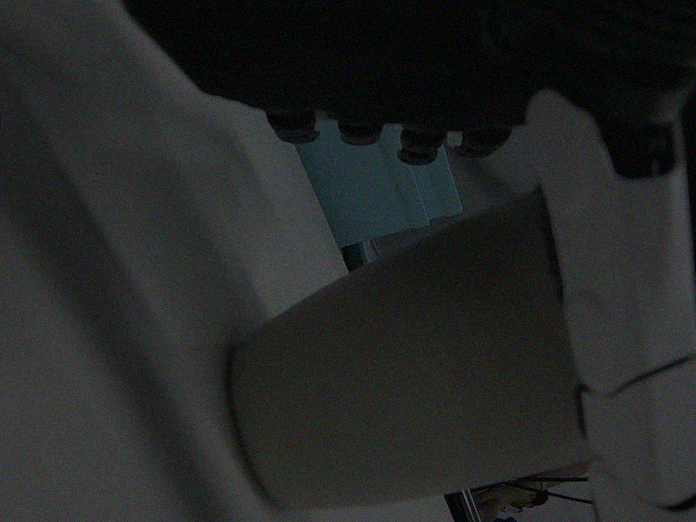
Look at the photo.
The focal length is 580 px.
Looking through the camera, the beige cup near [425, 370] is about 13.9 centimeters away.
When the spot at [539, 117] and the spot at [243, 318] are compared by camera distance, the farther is the spot at [243, 318].
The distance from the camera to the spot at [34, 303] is 9.8 centimeters.
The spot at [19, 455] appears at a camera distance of 8.3 centimeters.
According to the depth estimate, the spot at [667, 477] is 8.8 centimeters from the camera.
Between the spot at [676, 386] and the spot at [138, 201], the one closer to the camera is the spot at [676, 386].
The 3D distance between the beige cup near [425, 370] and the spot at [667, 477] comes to 6.0 centimeters.
